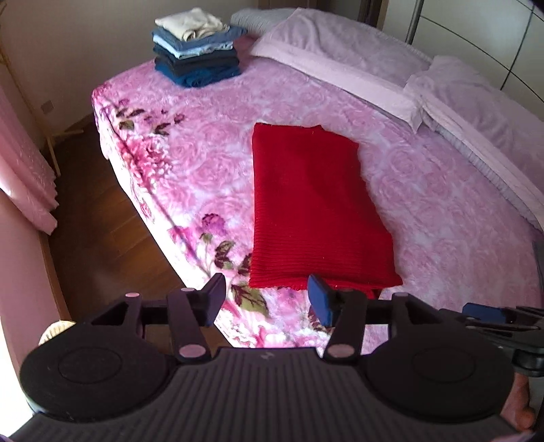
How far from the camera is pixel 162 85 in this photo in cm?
79.0

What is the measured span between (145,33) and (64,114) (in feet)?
2.725

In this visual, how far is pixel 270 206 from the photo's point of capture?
1.599 ft

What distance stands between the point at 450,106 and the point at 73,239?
170.4 cm

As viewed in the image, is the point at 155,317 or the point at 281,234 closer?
the point at 155,317

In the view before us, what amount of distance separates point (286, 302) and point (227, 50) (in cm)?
83.2

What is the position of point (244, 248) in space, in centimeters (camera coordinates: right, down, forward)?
(-4.5, 5.6, 47.6)

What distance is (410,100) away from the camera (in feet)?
2.127

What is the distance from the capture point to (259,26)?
931 millimetres

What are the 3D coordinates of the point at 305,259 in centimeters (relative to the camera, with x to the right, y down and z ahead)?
(6.6, 7.1, 43.4)

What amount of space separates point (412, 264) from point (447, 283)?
0.104m

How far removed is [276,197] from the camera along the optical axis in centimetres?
49.8

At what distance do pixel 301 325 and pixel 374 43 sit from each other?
101.3 cm

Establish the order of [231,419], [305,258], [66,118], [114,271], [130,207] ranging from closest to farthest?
1. [231,419]
2. [305,258]
3. [114,271]
4. [130,207]
5. [66,118]

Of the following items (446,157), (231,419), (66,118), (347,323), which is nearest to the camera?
(231,419)

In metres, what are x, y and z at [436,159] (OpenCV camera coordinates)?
(0.524, -0.185, 0.652)

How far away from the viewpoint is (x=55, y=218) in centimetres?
106.7

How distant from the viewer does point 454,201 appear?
57.1cm

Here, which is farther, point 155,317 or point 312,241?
point 312,241

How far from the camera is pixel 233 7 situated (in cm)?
149.6

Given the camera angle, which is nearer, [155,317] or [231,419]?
[231,419]

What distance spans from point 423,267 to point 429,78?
2.133 feet

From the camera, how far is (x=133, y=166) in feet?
1.910
